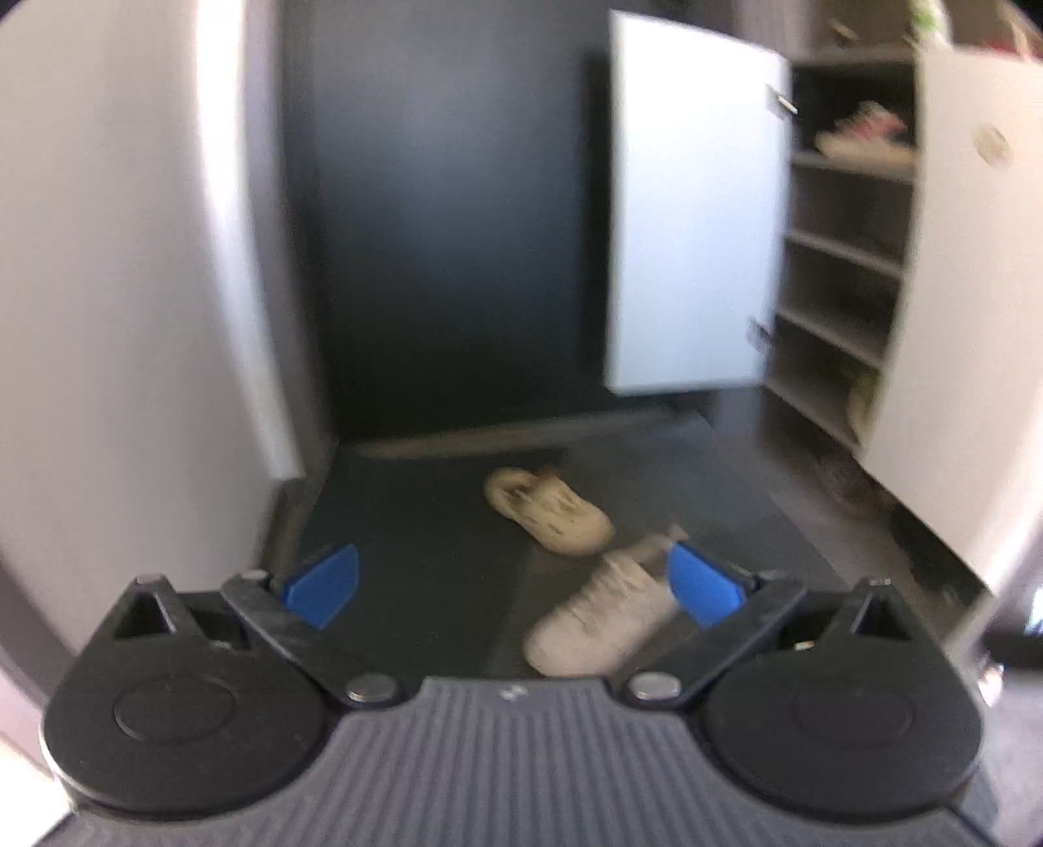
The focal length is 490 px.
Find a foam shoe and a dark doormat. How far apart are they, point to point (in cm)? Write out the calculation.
Foam shoe: at (551, 511), depth ≈ 84.0 cm
Dark doormat: at (416, 554), depth ≈ 83.0 cm
Gap across the image ≈ 25.2 cm
Depth gap = 84.0 - 83.0 = 1.0 cm
Distance = √(gap across the image² + depth gap²) = √(25.2² + 1.0²) = 25.2 cm
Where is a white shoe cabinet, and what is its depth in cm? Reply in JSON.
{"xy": [848, 253], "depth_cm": 70.6}
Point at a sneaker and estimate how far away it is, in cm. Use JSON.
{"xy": [603, 619], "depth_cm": 63.1}
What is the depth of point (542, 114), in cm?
86.1
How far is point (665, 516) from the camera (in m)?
0.91
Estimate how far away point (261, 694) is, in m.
0.05
